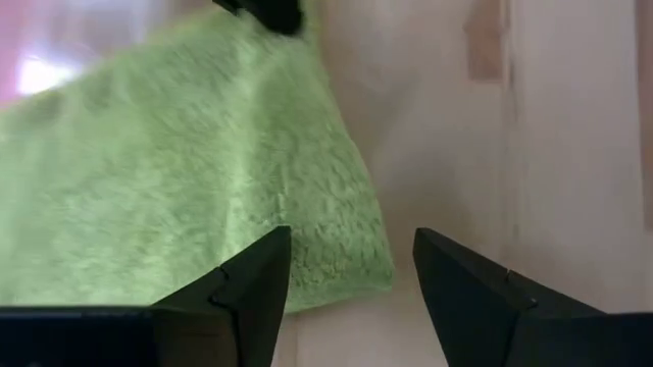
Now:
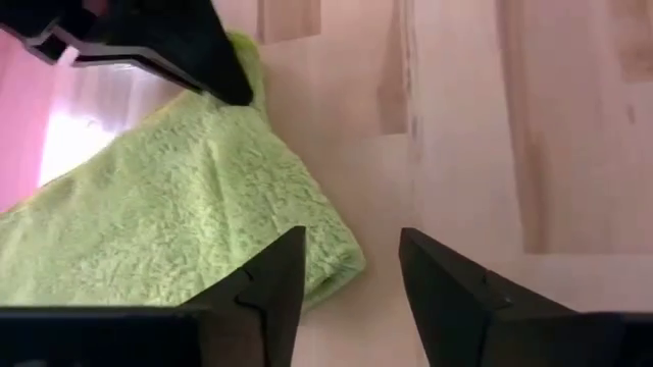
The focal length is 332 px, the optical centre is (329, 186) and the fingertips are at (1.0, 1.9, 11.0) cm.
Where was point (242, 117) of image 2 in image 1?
[284, 54]
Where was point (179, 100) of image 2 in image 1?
[206, 19]
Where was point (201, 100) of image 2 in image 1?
[236, 23]
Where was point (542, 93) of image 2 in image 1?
out of view
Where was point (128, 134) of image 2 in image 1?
[134, 50]
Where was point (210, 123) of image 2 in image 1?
[247, 58]
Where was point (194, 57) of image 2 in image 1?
out of view
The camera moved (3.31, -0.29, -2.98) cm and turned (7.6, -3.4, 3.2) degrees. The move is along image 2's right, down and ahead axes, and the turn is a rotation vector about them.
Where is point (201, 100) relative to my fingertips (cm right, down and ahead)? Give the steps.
Same point in image 1: (236, 23)
Lens distortion: small
With the camera's turn undone = (236, 23) rotated by (-7.6, 3.4, -3.2) degrees = (254, 81)
Parallax in x = 254 - 201 = 53 px
Pixels from centre = 254 - 329 = -75 px
Depth = (focal length * move right - pixels from centre * move ahead) / parallax = (332 * 3.31 - (-75) * (-2.98)) / 53 = (1098.92 - 223.5) / 53 = 875.42 / 53 = 16.5 cm
Right of the camera = (x - centre x) * depth / focal length = (201 - 329) * 16.5 / 332 = -6.4 cm
Down from the camera = (y - centre y) * depth / focal length = (100 - 186) * 16.5 / 332 = -4.3 cm
From the fingertips = (right, down, depth) - fingertips = (-6.4, -4.3, 16.5) - (1.0, 1.9, 11.0) = (-7.4, -6.2, 5.5) cm
Between the fingers? no
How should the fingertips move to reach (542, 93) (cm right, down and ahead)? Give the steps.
Same point in image 1: out of view, so can't triangulate
Depth by eye: about 13.8 cm
Right of the camera: about 9.0 cm
Down from the camera: about -4.0 cm
From the fingertips = (right, down, depth) - fingertips = (9.0, -4.0, 13.8) - (1.0, 1.9, 11.0) = (8.0, -5.9, 2.8) cm
Between the fingers? no
